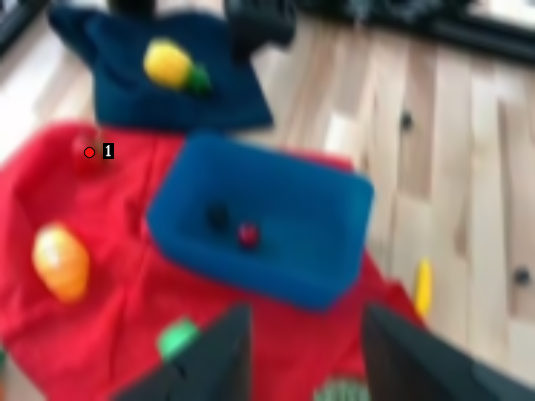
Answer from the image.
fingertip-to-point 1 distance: 41.4 centimetres
